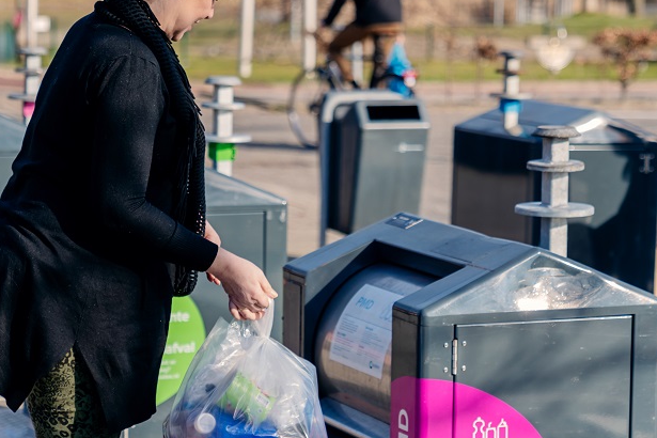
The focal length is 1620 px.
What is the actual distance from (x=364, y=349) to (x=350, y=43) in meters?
10.0

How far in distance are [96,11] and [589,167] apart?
13.1ft

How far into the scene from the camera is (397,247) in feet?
13.2

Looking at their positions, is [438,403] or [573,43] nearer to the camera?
[438,403]

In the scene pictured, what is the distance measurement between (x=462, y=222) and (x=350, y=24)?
6405 mm

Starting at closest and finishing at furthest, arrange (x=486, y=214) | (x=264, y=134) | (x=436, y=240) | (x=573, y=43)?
(x=436, y=240) < (x=486, y=214) < (x=264, y=134) < (x=573, y=43)

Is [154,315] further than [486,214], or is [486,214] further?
[486,214]

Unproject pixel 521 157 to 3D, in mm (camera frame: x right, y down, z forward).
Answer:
(847, -269, 7129)

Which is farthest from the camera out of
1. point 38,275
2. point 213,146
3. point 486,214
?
point 486,214

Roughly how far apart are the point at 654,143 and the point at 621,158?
158mm

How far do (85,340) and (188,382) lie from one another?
34 cm

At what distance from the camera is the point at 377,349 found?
3817 millimetres

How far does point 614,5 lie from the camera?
68.9m

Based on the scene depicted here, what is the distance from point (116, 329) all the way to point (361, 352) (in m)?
0.77

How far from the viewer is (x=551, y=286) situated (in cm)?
369

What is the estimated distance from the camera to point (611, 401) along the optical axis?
3.78 meters

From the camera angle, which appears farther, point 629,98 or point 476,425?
point 629,98

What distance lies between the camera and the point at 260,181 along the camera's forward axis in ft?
42.6

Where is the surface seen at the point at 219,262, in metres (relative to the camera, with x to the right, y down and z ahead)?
(-0.22, 0.09, 3.32)

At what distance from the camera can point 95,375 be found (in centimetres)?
330

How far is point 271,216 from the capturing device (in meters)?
5.52

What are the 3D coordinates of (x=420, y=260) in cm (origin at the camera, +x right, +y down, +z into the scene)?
(22, 10, 395)

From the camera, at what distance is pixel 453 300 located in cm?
358
